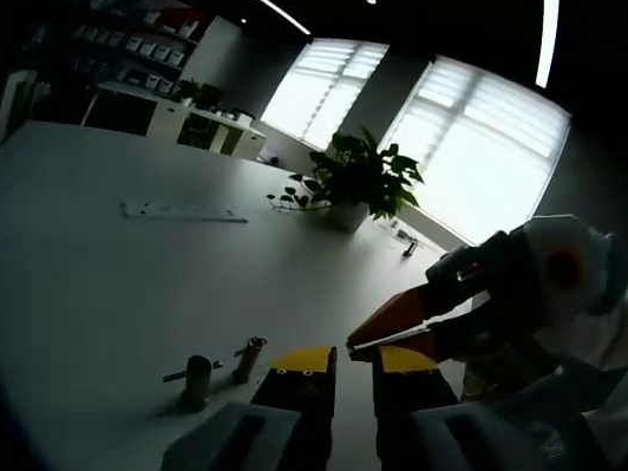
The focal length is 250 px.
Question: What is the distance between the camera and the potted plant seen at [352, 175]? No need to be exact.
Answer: Somewhere near 82 centimetres.

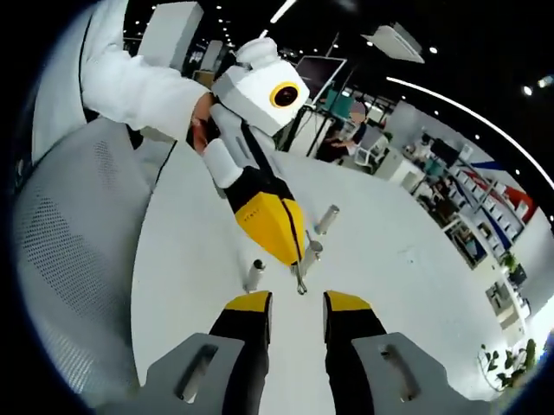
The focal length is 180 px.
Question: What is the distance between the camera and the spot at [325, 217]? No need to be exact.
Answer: Somewhere near 34 centimetres.

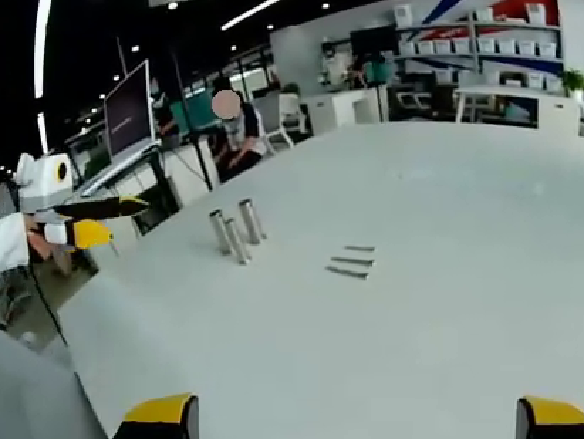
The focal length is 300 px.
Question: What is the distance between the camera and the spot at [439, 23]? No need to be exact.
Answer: Somewhere near 397 centimetres.

